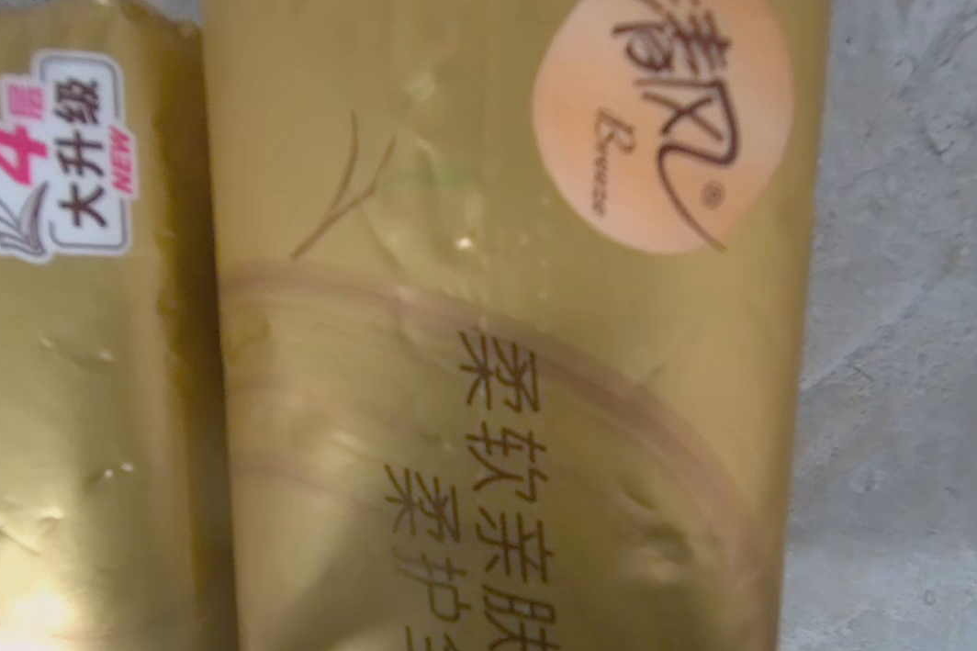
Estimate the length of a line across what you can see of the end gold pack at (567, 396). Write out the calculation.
True span ≈ 7.7 cm
Opposite edges: (227, 396), (794, 396)
Apparent span = 794 - 227 = 567 px
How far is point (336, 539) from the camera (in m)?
0.085
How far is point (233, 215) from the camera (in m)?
0.084
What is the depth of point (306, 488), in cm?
8.5
